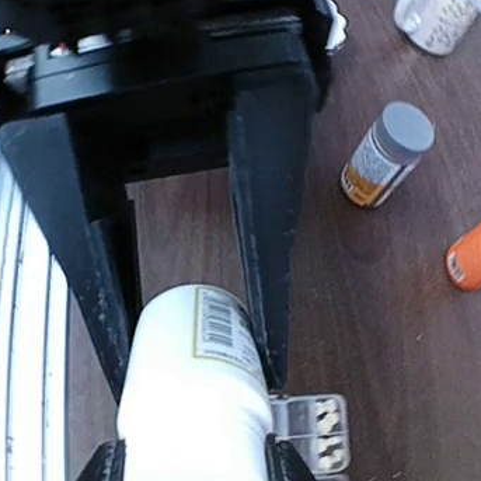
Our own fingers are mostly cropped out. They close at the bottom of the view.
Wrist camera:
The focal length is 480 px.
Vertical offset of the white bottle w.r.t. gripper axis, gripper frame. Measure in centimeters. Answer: up 2.1
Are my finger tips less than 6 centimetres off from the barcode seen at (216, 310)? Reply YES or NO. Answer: YES
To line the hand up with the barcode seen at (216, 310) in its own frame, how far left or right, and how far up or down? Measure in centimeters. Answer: right 0.5 / up 2.1
